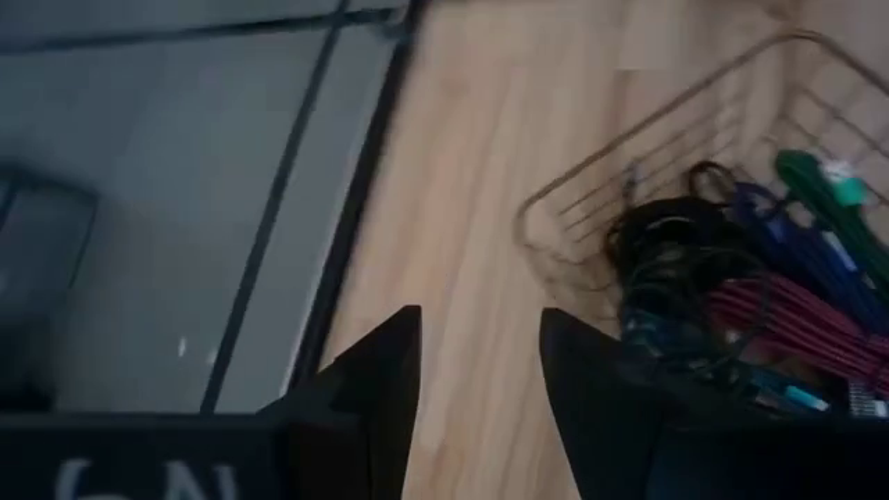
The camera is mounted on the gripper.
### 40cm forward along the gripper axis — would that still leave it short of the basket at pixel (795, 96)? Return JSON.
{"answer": false}

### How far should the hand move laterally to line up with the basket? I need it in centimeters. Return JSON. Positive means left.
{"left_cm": -28.3}

